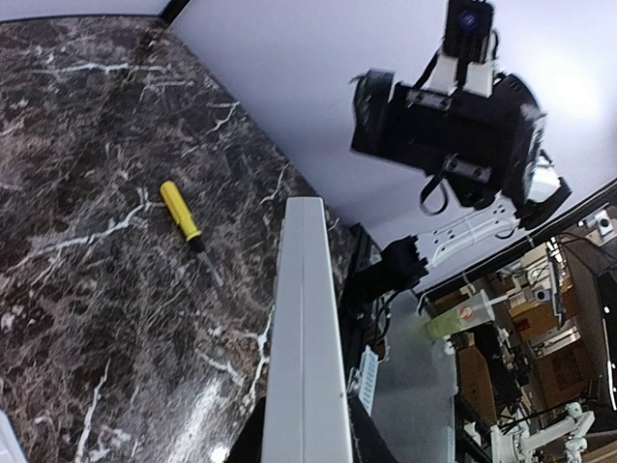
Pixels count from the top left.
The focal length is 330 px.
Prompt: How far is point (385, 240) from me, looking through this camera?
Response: approx. 84.1 centimeters

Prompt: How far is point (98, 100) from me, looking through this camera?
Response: approx. 36.8 centimeters

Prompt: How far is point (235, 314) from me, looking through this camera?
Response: approx. 38.8 centimeters

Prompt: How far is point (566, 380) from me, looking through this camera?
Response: approx. 359.7 centimeters

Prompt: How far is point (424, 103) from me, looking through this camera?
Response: approx. 22.9 centimeters

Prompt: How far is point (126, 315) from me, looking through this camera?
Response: approx. 27.8 centimeters

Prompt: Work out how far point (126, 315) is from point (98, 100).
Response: approx. 29.9 centimeters

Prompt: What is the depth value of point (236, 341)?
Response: approx. 36.8 centimeters

